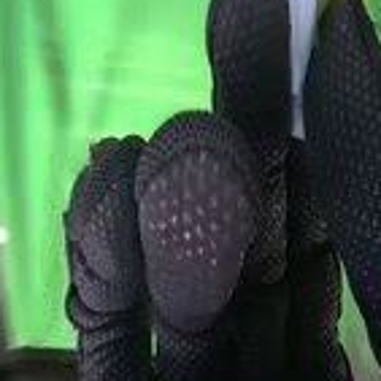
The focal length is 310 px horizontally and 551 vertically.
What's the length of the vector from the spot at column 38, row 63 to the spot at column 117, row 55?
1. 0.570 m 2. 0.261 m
2.
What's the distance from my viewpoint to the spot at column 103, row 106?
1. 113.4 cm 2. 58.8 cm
1.
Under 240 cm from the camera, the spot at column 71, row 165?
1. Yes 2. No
1.
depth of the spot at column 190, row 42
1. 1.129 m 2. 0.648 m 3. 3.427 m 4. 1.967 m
1.
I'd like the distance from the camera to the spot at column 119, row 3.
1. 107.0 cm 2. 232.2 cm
1.
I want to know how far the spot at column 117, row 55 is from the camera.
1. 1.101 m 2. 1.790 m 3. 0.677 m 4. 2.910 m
1.
